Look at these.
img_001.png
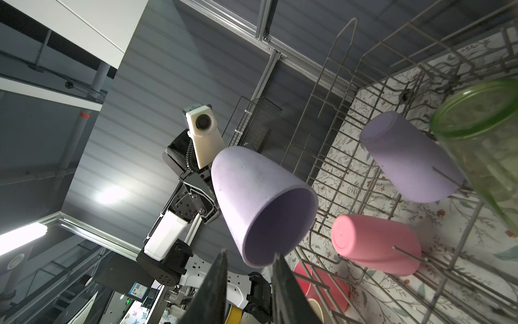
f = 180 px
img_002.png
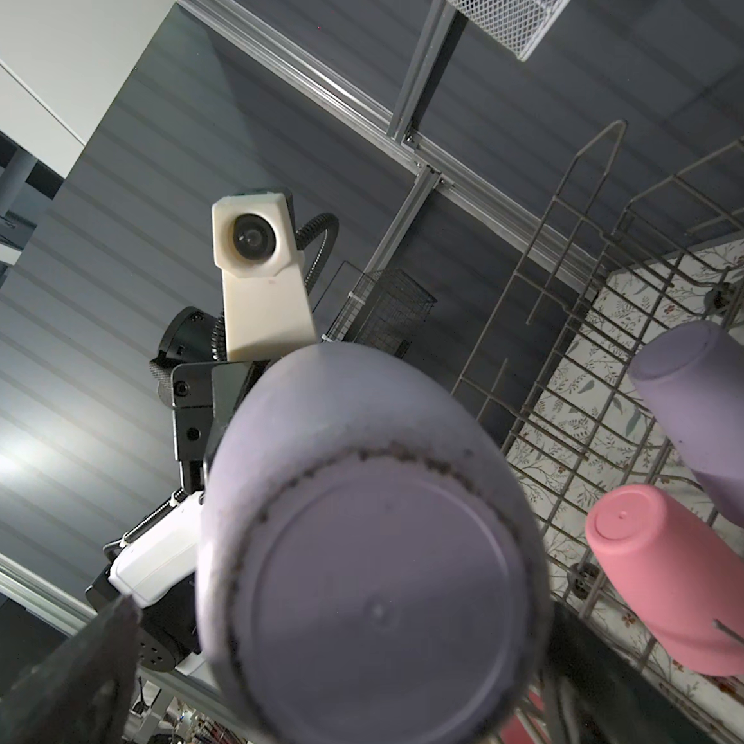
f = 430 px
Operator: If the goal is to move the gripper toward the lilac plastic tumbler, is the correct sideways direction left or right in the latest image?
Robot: right
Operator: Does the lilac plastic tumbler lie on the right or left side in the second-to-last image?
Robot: right
